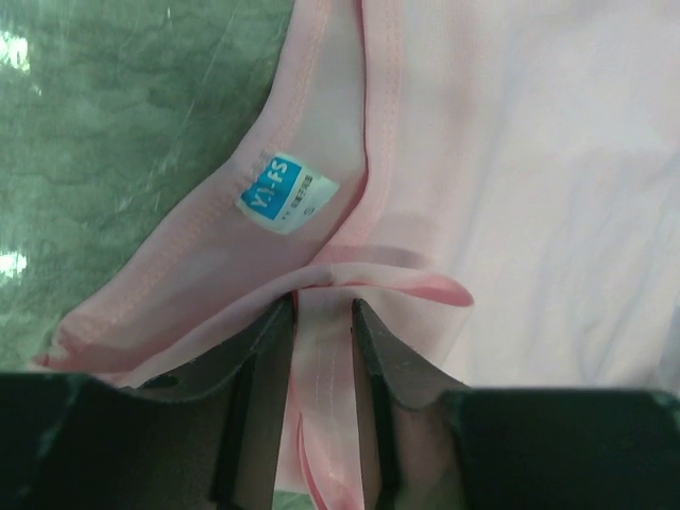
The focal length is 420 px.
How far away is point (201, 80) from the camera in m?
0.130

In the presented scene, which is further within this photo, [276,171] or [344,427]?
[344,427]

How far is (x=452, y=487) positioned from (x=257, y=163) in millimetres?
119

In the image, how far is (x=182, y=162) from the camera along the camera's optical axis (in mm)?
135

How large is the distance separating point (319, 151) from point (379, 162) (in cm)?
2.7

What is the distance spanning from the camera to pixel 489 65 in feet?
0.576

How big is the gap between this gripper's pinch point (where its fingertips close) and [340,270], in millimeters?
21

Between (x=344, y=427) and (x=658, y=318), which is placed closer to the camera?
(x=344, y=427)

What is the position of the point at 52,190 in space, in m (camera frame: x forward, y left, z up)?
(0.122, 0.085, 0.020)

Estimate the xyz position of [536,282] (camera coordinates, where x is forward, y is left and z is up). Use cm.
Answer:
(24.6, -11.7, -1.4)

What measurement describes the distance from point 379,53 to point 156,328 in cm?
12.9

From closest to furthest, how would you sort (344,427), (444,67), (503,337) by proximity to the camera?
(444,67), (344,427), (503,337)

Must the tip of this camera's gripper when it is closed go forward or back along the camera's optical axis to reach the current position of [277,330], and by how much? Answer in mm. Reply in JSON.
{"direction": "back", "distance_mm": 38}

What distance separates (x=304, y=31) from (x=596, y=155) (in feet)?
0.601

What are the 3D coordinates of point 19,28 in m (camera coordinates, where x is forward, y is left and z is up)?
(0.107, 0.082, 0.059)

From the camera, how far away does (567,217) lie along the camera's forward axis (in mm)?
239

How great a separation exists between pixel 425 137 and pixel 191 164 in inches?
3.71

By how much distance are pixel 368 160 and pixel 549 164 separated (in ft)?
0.368

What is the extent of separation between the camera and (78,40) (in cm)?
11.3

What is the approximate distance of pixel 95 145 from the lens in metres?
0.123

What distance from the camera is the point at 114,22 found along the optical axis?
0.115 meters

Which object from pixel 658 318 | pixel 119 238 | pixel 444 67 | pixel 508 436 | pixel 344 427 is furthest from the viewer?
pixel 658 318

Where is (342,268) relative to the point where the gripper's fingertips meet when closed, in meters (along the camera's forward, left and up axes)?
(0.017, -0.008, 0.013)

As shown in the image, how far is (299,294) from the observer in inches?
6.36

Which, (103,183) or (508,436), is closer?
(508,436)

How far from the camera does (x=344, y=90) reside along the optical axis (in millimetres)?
152

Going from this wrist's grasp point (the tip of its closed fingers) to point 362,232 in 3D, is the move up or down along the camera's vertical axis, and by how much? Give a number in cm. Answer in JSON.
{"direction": "up", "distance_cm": 2.8}
